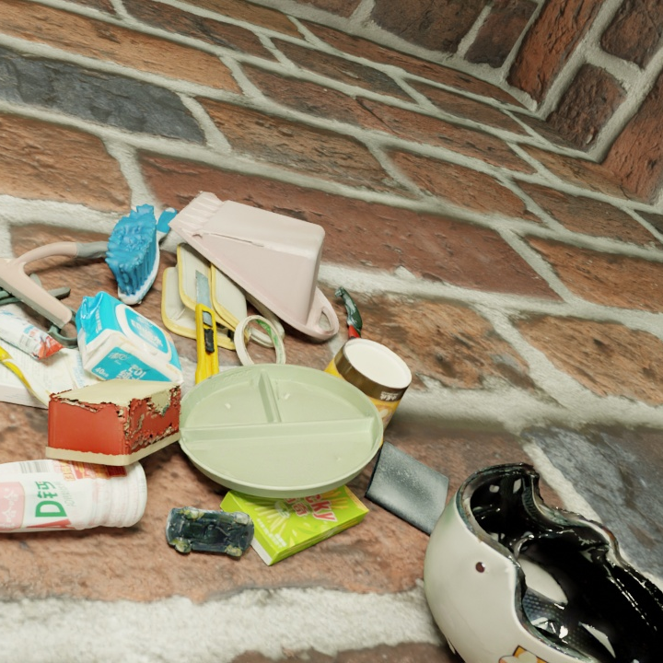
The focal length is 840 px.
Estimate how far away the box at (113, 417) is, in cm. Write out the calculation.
Opposite edges: (48, 419), (178, 425)
True size ~ 12.9 cm
Size in the image = sqrt((178 - 48)**2 + (425 - 419)**2) = 130 px
Depth = focal length * true size / size in the image = 840 * 12.9 / 130 = 83.4 cm
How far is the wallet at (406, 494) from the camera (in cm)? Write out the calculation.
Opposite edges: (374, 467), (444, 508)
True size ~ 9.9 cm
Size in the image = sqrt((444 - 374)**2 + (508 - 467)**2) = 81 px
Depth = focal length * true size / size in the image = 840 * 9.9 / 81 = 102.7 cm
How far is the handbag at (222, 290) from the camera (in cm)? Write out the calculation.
Opposite edges: (169, 266), (273, 349)
True size ~ 18.5 cm
Size in the image = sqrt((273 - 169)**2 + (349 - 266)**2) = 133 px
Depth = focal length * true size / size in the image = 840 * 18.5 / 133 = 116.8 cm
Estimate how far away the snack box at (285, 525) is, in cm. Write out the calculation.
Opposite edges: (221, 509), (363, 504)
True size ~ 15.4 cm
Size in the image = sqrt((363 - 221)**2 + (509 - 504)**2) = 142 px
Depth = focal length * true size / size in the image = 840 * 15.4 / 142 = 91.1 cm
